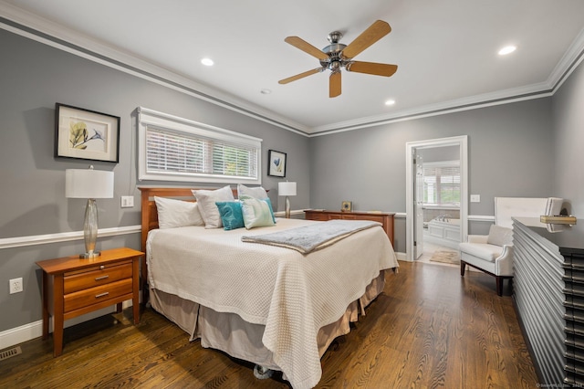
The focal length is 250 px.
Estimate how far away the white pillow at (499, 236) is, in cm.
322.1
